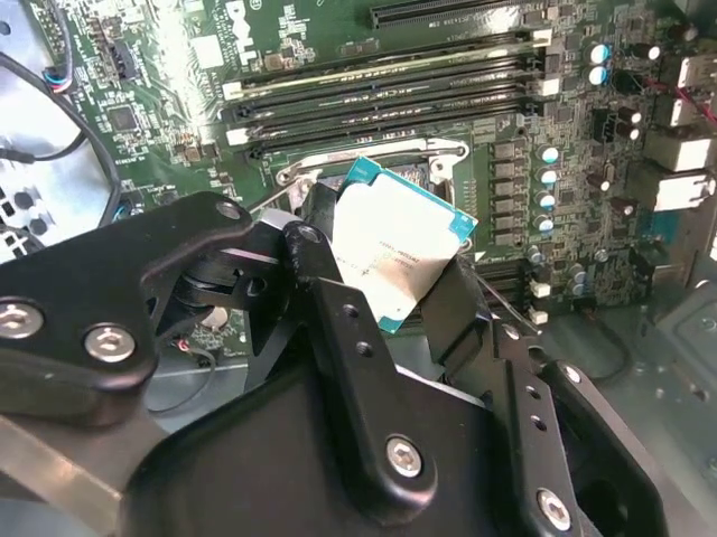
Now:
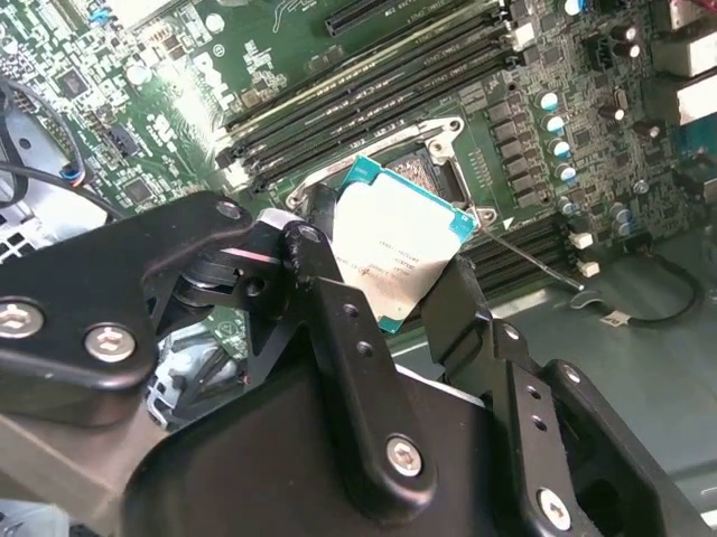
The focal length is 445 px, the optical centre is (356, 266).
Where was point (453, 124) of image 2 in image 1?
[458, 149]
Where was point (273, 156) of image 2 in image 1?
[279, 126]
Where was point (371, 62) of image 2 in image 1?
[402, 66]
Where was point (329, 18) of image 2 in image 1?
[378, 10]
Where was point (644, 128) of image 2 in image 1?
[620, 204]
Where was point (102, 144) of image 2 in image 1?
[98, 58]
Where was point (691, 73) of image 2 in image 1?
[675, 168]
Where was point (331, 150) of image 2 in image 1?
[337, 138]
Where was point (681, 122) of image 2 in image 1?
[655, 208]
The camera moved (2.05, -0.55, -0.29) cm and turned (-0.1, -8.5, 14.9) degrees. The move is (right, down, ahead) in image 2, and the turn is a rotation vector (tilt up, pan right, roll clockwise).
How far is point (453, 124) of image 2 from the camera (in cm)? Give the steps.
In image 1: (458, 149)
Lens distortion: small
Without the rotation = (458, 149) rotated by (0.1, 8.5, -14.9) degrees = (494, 111)
Parallax in x = 494 - 453 = 41 px
Pixels from centre = 494 - 356 = 138 px
Depth = (focal length · move right - pixels from centre · move ahead) / parallax = (445 · 2.05 - 138 · (-0.29)) / 41 = (912.25 - (-40.02)) / 41 = 952.27 / 41 = 23.2 cm
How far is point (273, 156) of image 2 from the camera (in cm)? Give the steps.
In image 1: (279, 126)
Lens distortion: small
Without the rotation = (279, 126) rotated by (0.1, 8.5, -14.9) degrees = (312, 144)
Parallax in x = 312 - 273 = 39 px
Pixels from centre = 312 - 356 = -44 px
Depth = (focal length · move right - pixels from centre · move ahead) / parallax = (445 · 2.05 - (-44) · (-0.29)) / 39 = (912.25 - 12.76) / 39 = 899.49 / 39 = 23.1 cm
